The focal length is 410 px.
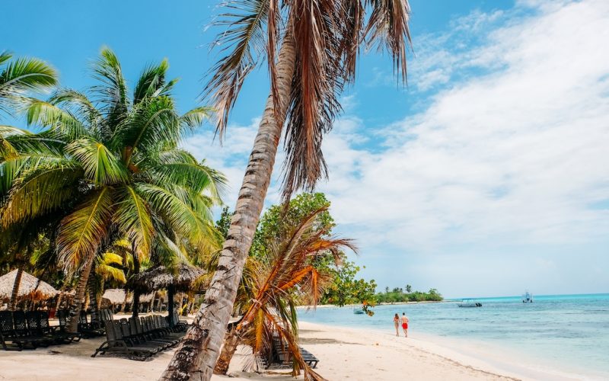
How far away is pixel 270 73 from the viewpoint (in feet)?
11.9

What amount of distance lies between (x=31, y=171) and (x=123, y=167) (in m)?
2.04

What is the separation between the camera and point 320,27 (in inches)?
170

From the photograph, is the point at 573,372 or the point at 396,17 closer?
the point at 396,17

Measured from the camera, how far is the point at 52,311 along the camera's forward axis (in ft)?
90.3

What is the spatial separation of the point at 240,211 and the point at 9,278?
18964 millimetres

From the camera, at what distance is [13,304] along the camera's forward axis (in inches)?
621

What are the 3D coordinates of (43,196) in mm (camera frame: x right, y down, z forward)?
(-6290, 137, 9812)

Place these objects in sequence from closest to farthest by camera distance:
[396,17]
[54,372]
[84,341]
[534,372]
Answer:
[396,17] → [54,372] → [84,341] → [534,372]

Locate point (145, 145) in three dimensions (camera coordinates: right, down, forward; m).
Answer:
(-4.39, -1.23, 11.28)

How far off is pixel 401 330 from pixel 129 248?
22349mm

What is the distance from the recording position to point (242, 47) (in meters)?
4.79

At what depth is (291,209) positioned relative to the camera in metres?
18.2

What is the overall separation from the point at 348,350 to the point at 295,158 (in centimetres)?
1034

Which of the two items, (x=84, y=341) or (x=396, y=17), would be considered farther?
(x=84, y=341)

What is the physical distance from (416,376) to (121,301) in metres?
28.8

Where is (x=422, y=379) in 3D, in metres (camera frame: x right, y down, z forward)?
(2.69, 4.31, 9.34)

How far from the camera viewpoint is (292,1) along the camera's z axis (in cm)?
378

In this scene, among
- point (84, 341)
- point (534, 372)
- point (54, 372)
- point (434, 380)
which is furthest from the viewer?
point (534, 372)

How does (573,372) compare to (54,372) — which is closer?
(54,372)

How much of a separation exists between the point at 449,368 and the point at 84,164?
11245mm

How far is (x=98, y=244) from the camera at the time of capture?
32.7 feet

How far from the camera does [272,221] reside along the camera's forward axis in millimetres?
19797
